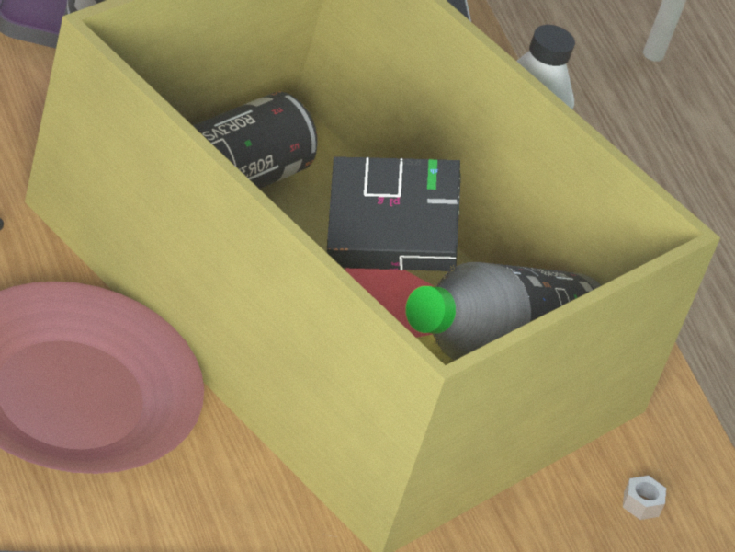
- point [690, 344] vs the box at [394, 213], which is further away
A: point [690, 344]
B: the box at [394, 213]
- A
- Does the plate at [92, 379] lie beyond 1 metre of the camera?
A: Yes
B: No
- A
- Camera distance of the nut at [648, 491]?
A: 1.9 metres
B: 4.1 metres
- A
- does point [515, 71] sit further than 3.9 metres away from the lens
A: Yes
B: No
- B
